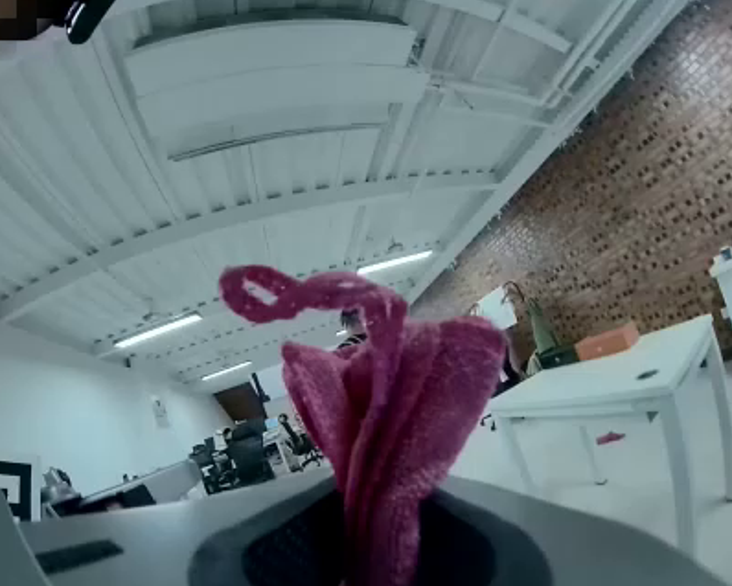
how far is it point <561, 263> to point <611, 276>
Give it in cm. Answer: 59.2 centimeters
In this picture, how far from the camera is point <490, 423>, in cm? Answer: 317.6 centimeters
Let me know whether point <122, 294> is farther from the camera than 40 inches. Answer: yep
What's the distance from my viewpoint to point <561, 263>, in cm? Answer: 273.2 centimeters
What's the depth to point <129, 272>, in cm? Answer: 241.1 centimeters
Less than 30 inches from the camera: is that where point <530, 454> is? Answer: nope
